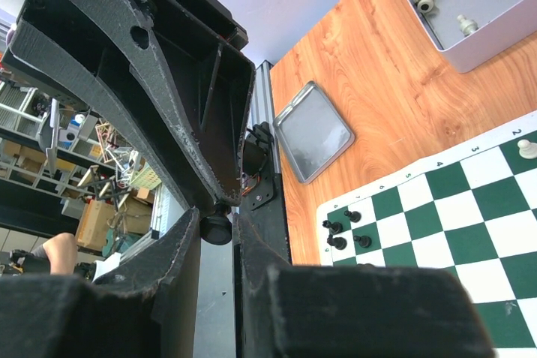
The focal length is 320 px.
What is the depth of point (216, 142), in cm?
15.1
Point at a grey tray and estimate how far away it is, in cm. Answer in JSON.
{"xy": [316, 136], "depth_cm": 56.6}
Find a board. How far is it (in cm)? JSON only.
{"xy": [454, 212], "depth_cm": 34.2}
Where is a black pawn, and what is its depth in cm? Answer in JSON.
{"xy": [353, 215], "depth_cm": 43.7}
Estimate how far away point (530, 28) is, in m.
0.339
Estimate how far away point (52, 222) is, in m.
4.156
